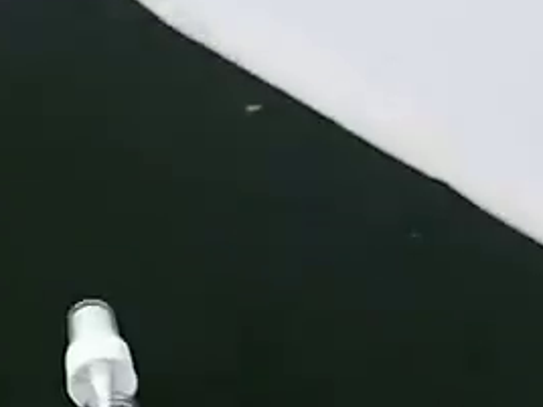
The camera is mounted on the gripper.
Looking through the camera, the point at 31,310 is about 0.331 meters away.
The point at 108,292 is at a depth of 0.345 meters.
Judging by eye, the point at 124,96 is 0.456 meters from the camera.
